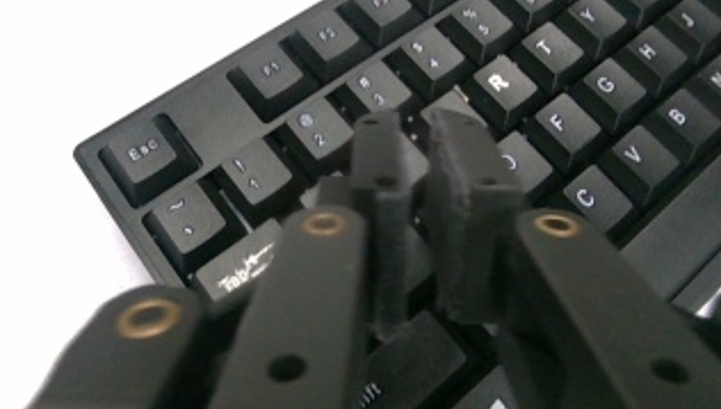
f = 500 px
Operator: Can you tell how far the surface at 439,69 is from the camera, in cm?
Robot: approximately 13.1 centimeters
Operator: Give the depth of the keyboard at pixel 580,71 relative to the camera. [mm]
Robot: approximately 136 millimeters
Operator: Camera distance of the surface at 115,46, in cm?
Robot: approximately 15.6 centimeters
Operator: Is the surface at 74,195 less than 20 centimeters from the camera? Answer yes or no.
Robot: yes
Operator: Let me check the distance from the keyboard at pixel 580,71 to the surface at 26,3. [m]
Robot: approximately 0.174 meters
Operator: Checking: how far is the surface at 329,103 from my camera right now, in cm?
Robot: approximately 12.8 centimeters
